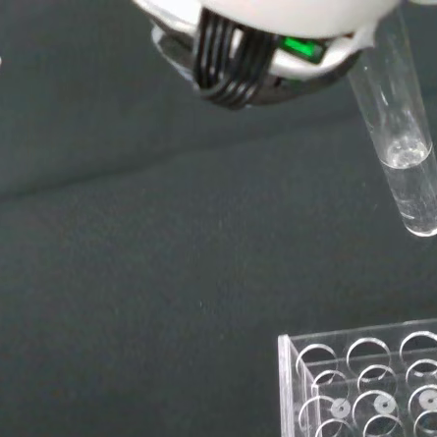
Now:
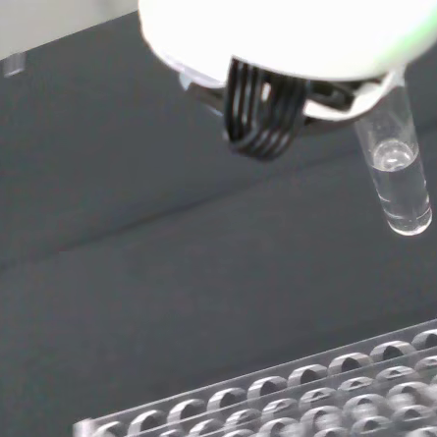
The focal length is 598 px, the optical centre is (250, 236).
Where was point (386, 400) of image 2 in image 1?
out of view
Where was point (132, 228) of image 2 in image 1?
[318, 126]
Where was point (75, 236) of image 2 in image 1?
[250, 130]
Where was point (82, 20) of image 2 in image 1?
out of view
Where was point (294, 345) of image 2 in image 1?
out of view
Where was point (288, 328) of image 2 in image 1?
out of view
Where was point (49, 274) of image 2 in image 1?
[221, 169]
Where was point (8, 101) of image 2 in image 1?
out of view
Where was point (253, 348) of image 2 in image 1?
out of view
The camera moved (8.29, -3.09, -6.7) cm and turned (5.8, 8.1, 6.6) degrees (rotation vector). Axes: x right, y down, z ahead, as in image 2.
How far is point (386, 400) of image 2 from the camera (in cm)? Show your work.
Match in image 1: out of view, so can't triangulate
Depth ≈ 36.5 cm
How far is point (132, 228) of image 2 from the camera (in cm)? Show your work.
Match in image 1: (318, 126)
Lens distortion: small
Corrected for the turn = (318, 126) rotated by (-5.8, -8.1, -6.6) degrees = (224, 186)
Parallax in x = 224 - 132 = 92 px
Pixels from centre = 224 - 250 = -26 px
Depth = (focal length · move right - pixels from centre · move ahead) / parallax = (598 · 8.29 - (-26) · (-6.7)) / 92 = (4957.42 - 174.2) / 92 = 4783.22 / 92 = 52.0 cm
